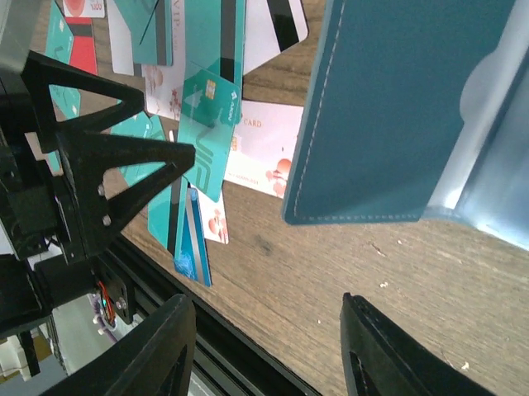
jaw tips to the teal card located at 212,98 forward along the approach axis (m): 0.146
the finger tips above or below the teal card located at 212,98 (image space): below
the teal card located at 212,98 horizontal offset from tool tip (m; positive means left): 0.037
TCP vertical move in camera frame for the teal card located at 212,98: up
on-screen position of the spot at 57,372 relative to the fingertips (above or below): below
